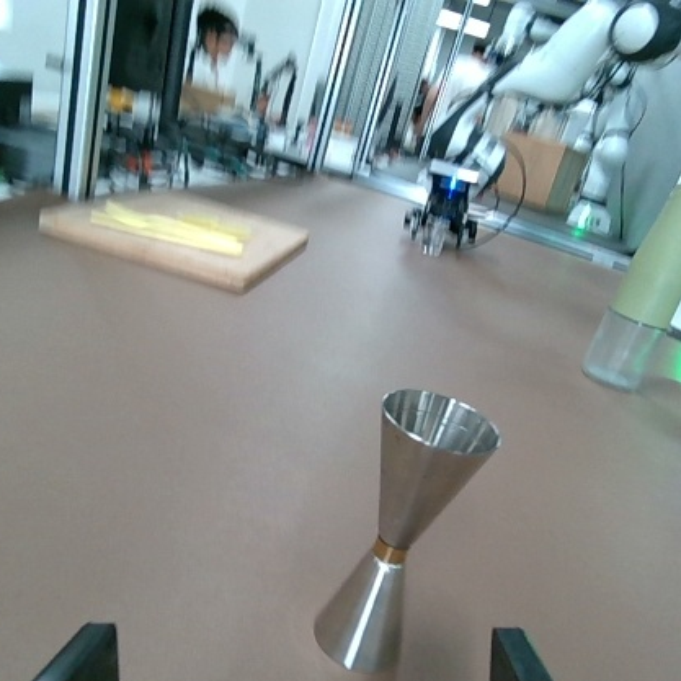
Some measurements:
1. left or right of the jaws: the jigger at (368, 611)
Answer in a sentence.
With the gripper as reference, the jigger at (368, 611) sits to the right.
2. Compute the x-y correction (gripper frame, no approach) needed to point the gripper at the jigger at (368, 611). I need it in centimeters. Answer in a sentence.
The sideways and vertical offset from the gripper's axis to the jigger at (368, 611) is 1.9 centimeters to the right and 3.9 centimeters down.
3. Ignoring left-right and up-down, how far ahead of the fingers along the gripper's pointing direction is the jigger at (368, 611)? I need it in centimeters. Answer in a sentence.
The axial distance from the jaws to the jigger at (368, 611) is 10.6 centimeters.
